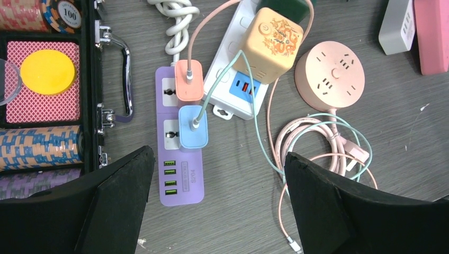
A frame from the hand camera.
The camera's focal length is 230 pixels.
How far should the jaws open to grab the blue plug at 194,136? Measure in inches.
1.1 inches
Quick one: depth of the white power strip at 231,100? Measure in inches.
11.0 inches
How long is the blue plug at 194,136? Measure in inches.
1.8 inches
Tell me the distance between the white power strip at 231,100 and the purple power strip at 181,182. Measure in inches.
4.4 inches
